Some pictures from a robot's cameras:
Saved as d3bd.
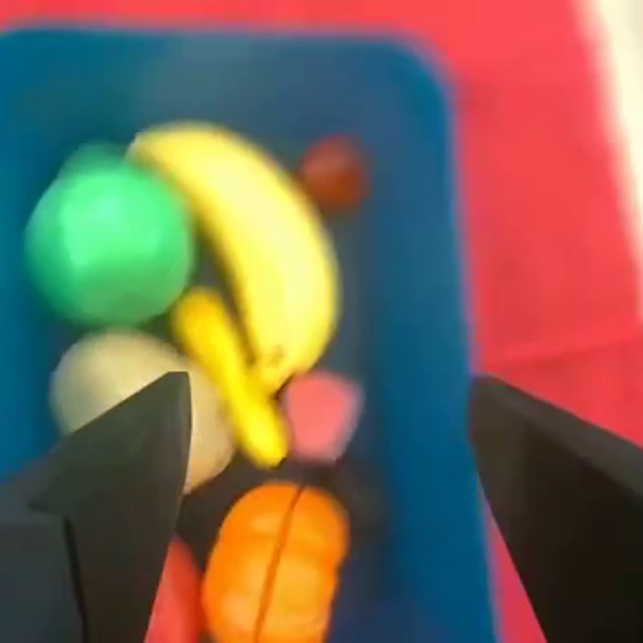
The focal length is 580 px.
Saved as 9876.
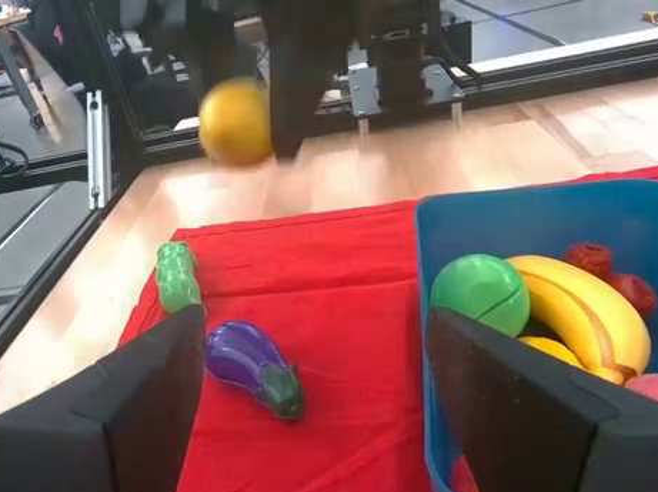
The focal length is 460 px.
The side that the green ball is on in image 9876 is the right.
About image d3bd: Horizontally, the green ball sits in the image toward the left.
